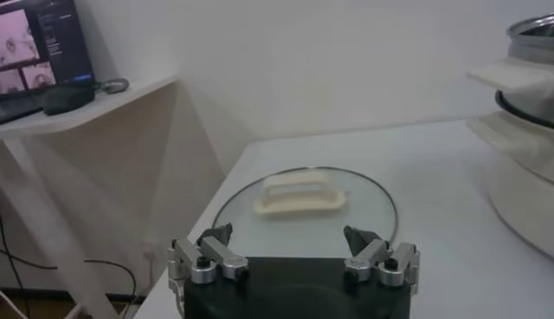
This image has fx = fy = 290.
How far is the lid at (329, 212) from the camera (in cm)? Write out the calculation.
Actual size ~ 28.1 cm
Opposite edges: (219, 212), (396, 212)
Apparent size = 396 - 219 = 177 px
Distance from the camera = focal length * actual size / apparent size = 290 * 28.1 / 177 = 46.0 cm
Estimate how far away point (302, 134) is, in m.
0.721
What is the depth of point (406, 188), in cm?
45.1
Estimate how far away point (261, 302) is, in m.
0.128
